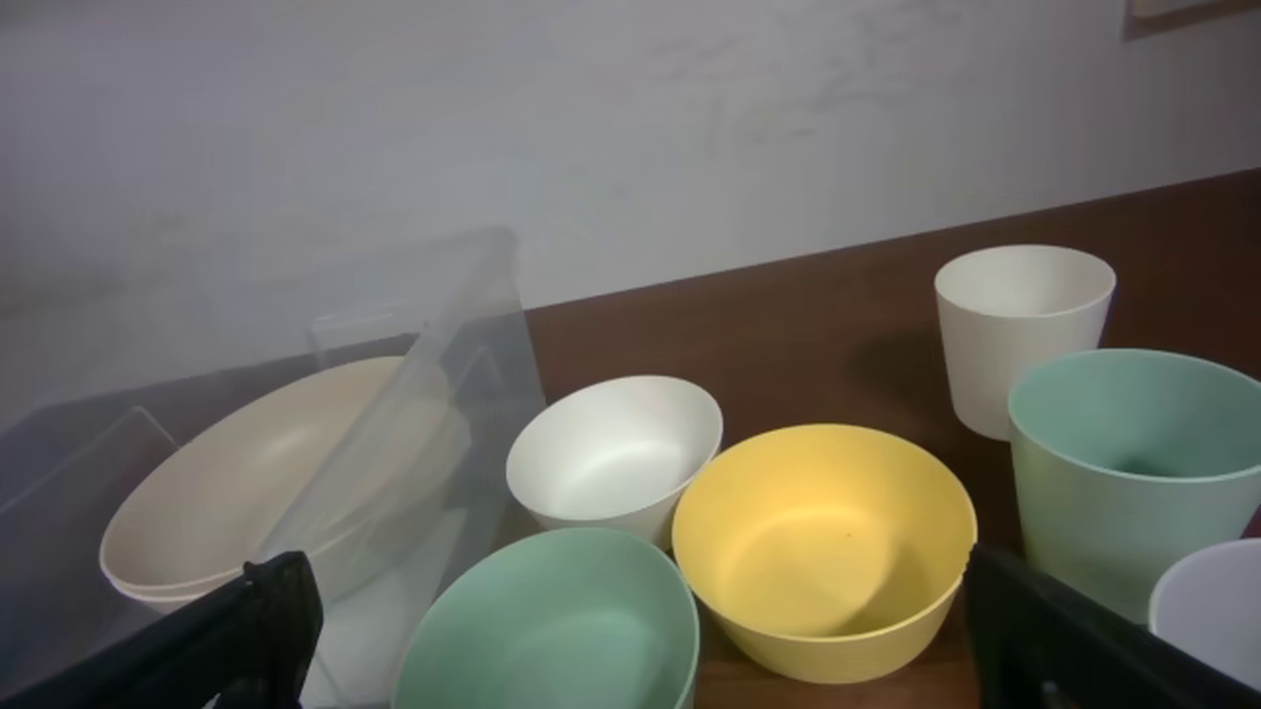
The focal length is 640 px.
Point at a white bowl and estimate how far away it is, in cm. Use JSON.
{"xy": [611, 453], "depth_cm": 40.2}
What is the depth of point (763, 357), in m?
0.470
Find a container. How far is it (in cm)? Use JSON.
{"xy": [1135, 420], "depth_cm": 25.5}
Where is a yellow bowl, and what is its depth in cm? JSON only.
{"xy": [824, 520], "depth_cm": 31.6}
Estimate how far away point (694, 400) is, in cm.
37.0
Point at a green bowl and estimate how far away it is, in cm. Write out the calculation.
Location: (558, 631)
Edges: (424, 618), (696, 618)
Size in pixels = 696 - 424 = 272 px
Actual size ≈ 11.4 cm
Distance from the camera = focal length · actual size / size in pixels = 640 · 11.4 / 272 = 26.8 cm
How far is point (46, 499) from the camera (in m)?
0.370
